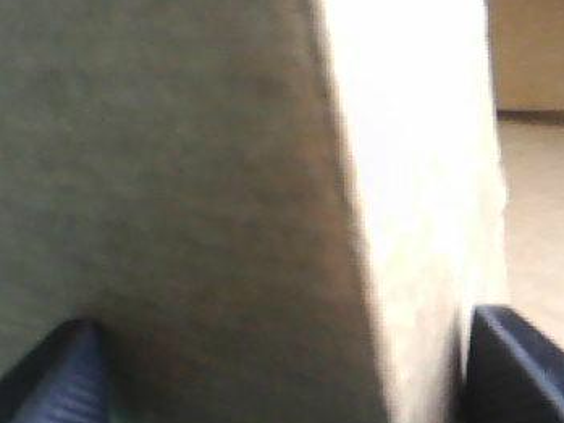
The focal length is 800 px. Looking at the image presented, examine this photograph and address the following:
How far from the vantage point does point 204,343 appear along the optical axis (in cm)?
10.9

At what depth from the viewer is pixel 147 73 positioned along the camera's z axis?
8.9 cm

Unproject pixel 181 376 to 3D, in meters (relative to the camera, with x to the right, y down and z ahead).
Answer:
(-0.014, 0.024, 0.116)

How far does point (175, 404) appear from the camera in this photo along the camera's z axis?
0.121m

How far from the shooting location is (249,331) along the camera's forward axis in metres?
0.102

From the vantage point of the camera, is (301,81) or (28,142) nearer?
(301,81)

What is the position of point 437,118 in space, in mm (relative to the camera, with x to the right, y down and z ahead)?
(22, -13, 114)

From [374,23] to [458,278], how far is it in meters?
0.052

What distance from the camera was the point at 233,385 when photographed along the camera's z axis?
11.0cm

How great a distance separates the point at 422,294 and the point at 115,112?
0.152 ft

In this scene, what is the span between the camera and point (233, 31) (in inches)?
3.14

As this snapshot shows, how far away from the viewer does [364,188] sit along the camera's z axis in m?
0.085

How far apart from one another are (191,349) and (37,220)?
30mm

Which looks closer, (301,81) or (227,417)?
(301,81)

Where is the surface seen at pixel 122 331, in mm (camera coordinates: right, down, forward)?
(-23, 18, 118)

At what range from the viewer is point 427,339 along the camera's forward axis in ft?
0.356

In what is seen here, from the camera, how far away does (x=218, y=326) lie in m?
0.105

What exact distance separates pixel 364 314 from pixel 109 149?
3.7cm

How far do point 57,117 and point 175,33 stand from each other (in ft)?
0.085
